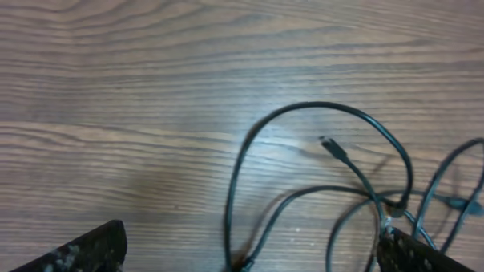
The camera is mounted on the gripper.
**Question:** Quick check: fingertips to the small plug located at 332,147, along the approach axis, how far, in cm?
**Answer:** 15.7 cm forward.

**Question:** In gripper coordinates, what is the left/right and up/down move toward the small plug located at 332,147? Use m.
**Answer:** It's 0.074 m right and 0.042 m down in the gripper's frame.

